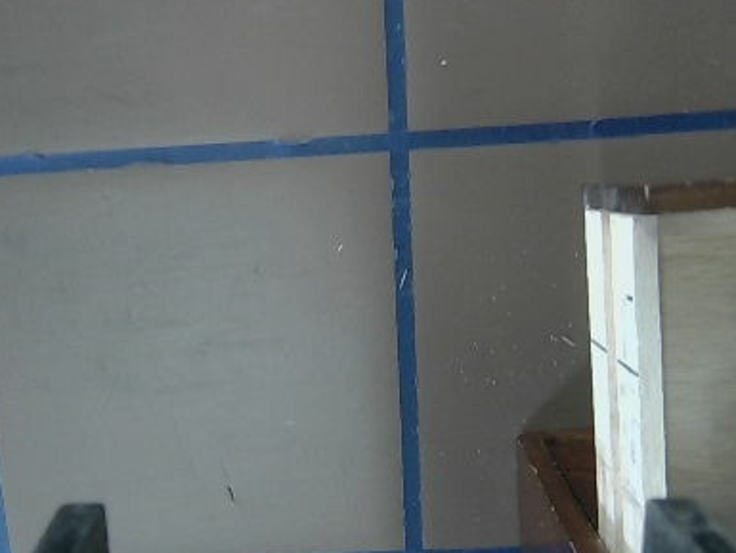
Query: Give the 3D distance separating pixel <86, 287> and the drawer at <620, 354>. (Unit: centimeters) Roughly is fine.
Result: 29
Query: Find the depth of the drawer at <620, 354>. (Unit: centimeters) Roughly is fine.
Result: 33
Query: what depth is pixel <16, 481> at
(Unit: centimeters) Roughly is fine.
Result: 50
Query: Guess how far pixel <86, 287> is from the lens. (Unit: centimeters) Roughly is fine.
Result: 48
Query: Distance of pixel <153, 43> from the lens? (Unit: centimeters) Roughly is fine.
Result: 46
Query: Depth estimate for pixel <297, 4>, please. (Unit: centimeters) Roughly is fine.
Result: 45
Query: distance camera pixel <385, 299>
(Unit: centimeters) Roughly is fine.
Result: 49
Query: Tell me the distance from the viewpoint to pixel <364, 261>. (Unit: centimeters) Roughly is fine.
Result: 48
